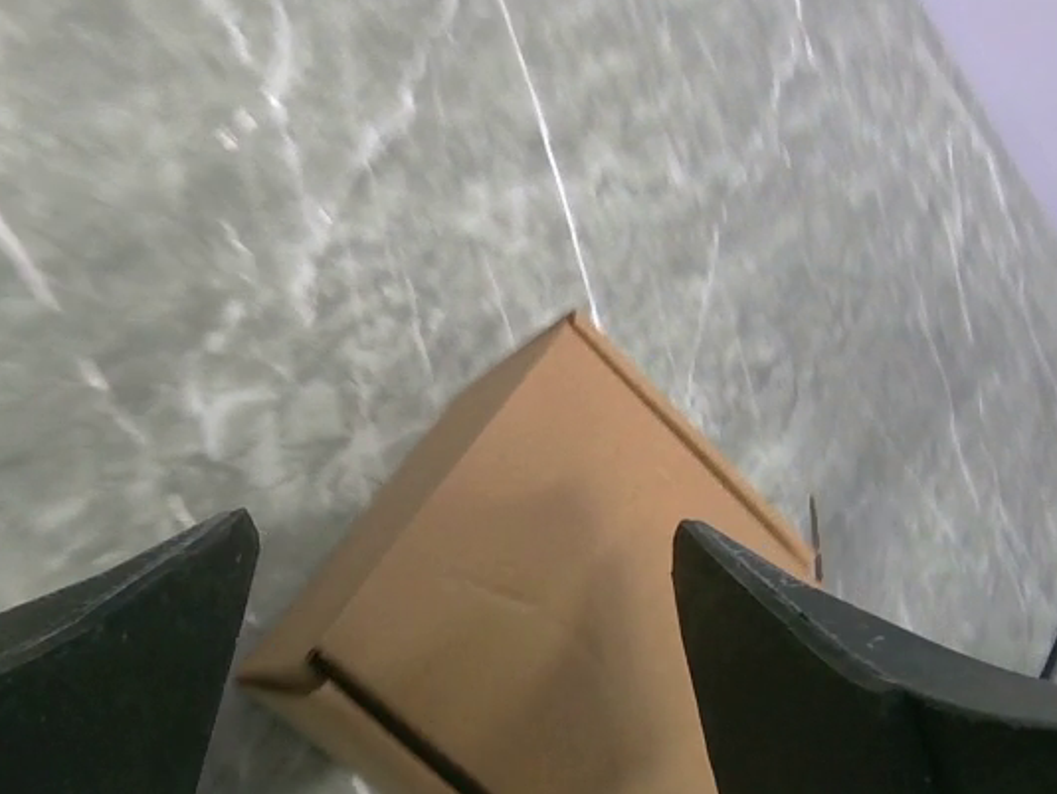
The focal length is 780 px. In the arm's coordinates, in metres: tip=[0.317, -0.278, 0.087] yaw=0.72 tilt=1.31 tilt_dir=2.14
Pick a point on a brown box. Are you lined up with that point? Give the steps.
Brown box: at (481, 654)
Spot straight below the gripper: (434, 546)
Offset right in the image ~ 0.011 m
Offset up in the image ~ -0.021 m
Image right, in the arm's axes = (cos(yaw), sin(yaw)) = (cos(0.72), sin(0.72)) = (0.752, 0.659)
Image up, in the arm's axes = (-sin(yaw), cos(yaw)) = (-0.659, 0.752)
Move = offset right * image right + offset up * image up = 0.011 * (0.752, 0.659) + (-0.021) * (-0.659, 0.752) = (0.022, -0.009) m
Goal = tip + move = (0.317, -0.278) + (0.022, -0.009) = (0.339, -0.287) m
Length of the move = sqrt(0.022**2 + (-0.009)**2) = 0.024 m
Lined up (within 0.02 m)? 0.024 >= 0.02, so no
